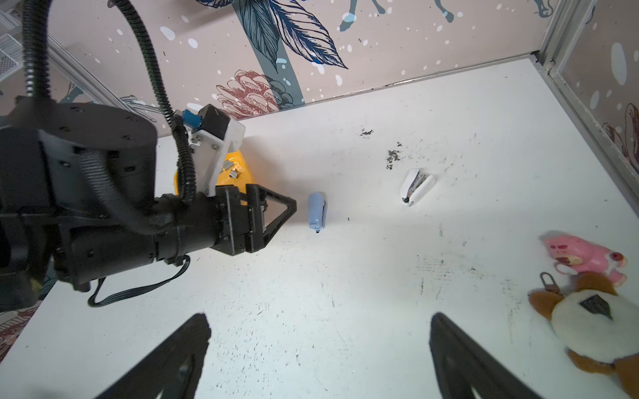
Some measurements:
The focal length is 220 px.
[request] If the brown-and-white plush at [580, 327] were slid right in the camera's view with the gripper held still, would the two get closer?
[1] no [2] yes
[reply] [1] no
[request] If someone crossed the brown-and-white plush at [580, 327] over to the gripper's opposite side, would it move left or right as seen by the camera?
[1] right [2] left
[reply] [2] left
